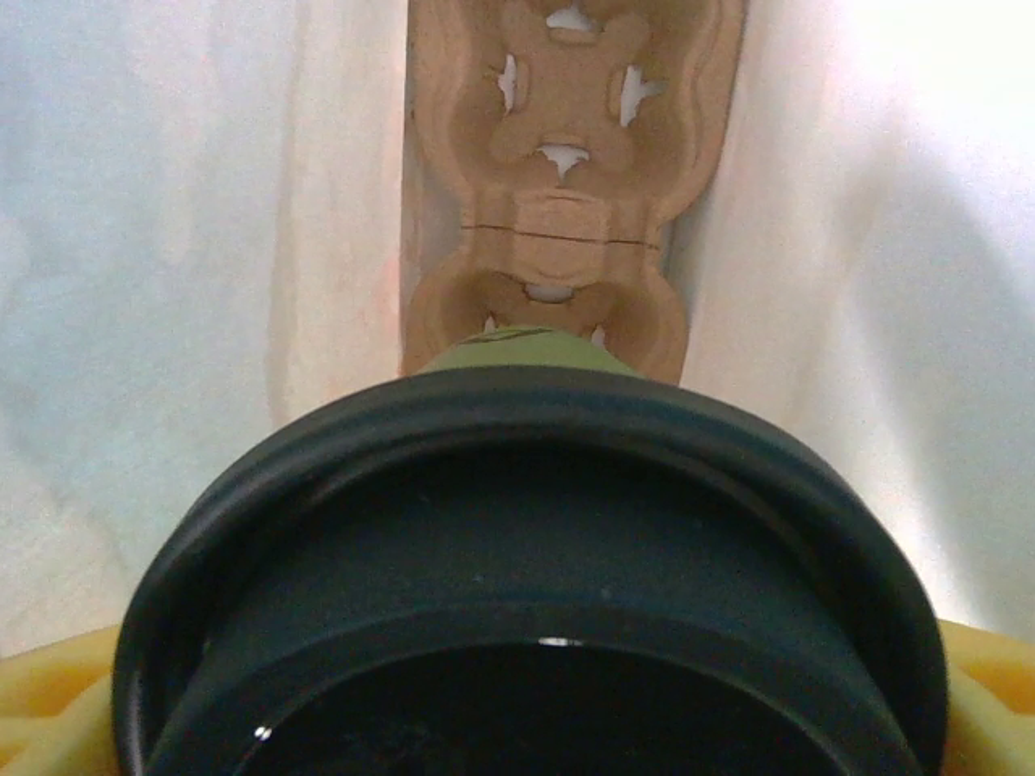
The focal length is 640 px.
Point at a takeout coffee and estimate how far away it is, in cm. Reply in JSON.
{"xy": [534, 534], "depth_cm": 5.9}
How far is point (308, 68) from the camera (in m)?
0.239
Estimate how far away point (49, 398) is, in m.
0.302
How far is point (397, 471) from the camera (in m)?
0.066
